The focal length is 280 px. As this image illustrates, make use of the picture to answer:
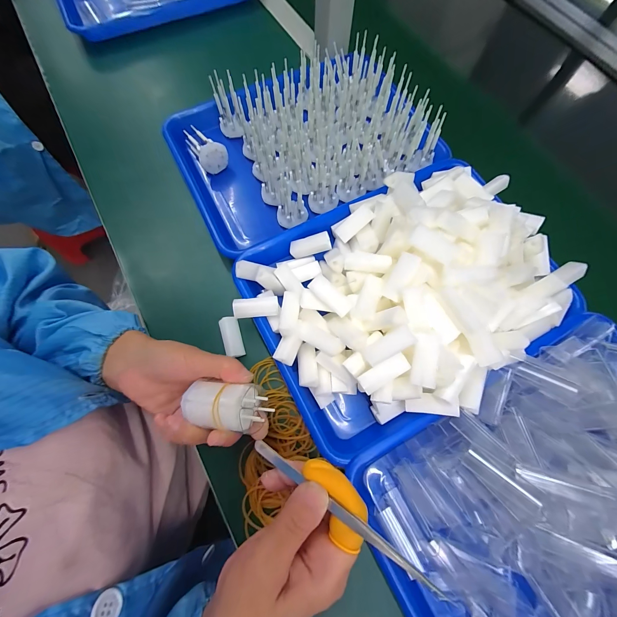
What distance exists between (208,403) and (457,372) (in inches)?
8.15

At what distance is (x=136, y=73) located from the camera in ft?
1.57

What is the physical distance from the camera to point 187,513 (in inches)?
13.16

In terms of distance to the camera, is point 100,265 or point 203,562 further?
point 100,265

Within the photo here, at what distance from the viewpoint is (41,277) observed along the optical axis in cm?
30.8

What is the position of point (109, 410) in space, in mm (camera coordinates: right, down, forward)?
(-182, 94, 252)

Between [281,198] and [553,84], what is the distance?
109.5 cm

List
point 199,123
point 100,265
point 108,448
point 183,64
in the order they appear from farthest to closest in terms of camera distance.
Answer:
point 100,265 > point 183,64 > point 199,123 > point 108,448

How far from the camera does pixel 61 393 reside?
0.21m

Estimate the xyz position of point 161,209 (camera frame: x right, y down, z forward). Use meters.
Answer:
(-0.386, -0.261, 0.724)

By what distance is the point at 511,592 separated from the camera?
0.22 meters

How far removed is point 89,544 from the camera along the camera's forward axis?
19.5cm

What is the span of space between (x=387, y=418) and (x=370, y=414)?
0.02 m

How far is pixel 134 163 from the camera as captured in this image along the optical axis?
0.63 m

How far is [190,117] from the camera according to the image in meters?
0.39

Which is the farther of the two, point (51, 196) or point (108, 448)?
point (51, 196)

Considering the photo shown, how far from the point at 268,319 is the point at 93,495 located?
19.5 cm

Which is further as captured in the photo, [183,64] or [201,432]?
[183,64]

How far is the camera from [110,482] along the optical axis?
22.3cm

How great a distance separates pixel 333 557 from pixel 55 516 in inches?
7.50

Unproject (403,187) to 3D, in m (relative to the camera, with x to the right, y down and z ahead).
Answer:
(0.104, -0.132, 0.300)

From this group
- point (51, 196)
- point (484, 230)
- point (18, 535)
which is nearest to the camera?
point (18, 535)

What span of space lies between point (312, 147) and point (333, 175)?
0.193 ft
